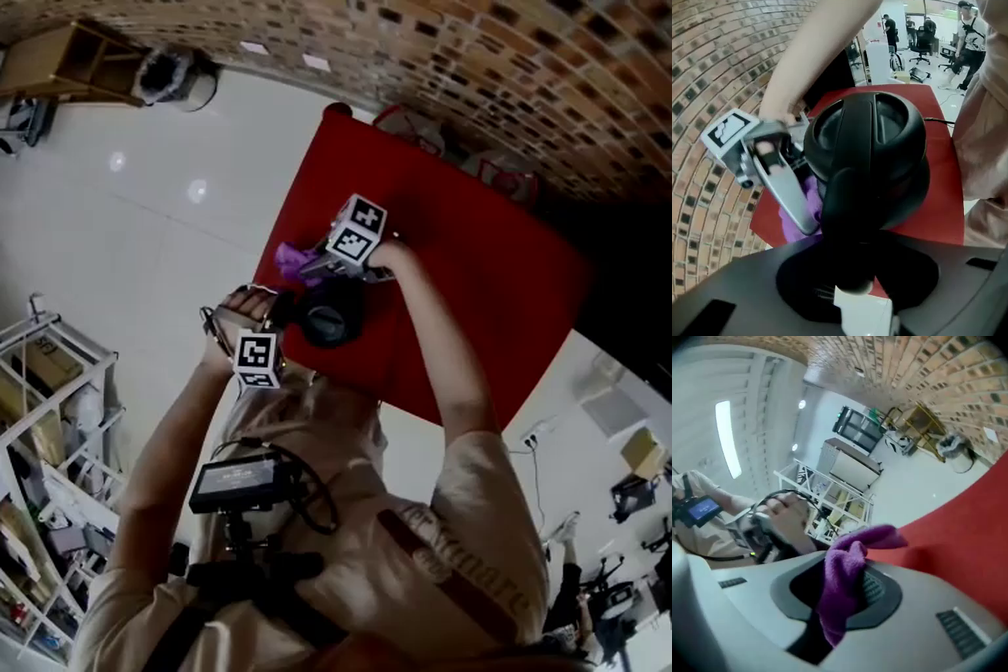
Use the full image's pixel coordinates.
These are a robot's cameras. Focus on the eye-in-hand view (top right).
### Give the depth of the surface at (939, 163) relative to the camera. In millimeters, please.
238 mm.

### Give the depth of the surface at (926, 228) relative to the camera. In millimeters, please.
184 mm.

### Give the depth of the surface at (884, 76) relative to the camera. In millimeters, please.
1290 mm.

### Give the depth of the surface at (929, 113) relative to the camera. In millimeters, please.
328 mm.

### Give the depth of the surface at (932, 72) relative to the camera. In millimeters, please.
1953 mm.

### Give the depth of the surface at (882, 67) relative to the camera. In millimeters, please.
1196 mm.

